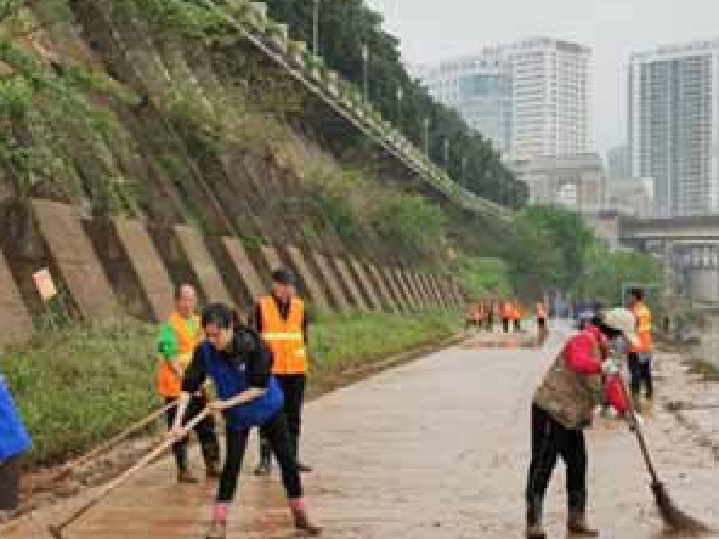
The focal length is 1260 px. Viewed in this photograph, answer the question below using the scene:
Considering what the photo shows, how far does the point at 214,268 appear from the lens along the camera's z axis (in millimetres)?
26130

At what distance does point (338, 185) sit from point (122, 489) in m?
37.8

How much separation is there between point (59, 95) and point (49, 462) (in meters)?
3.67

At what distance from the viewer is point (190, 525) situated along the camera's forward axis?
9162mm

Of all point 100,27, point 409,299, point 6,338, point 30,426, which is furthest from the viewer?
point 409,299

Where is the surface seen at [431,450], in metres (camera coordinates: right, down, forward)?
(0.80, 2.03, 14.14)

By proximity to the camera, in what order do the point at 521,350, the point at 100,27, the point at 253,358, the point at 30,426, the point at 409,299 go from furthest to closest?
1. the point at 409,299
2. the point at 521,350
3. the point at 100,27
4. the point at 30,426
5. the point at 253,358

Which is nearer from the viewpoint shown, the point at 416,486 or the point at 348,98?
the point at 416,486

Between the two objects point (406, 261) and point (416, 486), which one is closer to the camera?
point (416, 486)

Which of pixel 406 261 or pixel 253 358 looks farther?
pixel 406 261

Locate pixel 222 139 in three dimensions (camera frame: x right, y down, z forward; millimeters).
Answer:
(-3536, -3346, 32239)

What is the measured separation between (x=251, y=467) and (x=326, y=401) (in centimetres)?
763

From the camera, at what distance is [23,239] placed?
1793cm

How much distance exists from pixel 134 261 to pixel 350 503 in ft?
38.8

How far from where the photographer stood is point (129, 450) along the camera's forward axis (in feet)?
42.4

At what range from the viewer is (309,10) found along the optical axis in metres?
69.0

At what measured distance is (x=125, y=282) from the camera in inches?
829

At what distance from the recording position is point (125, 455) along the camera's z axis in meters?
12.6

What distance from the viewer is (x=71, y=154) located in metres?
17.1

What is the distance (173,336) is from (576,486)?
12.5 feet

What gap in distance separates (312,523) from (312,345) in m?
17.6

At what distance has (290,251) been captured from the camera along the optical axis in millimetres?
35712

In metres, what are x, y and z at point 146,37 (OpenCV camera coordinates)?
(-5.21, -5.69, 30.64)
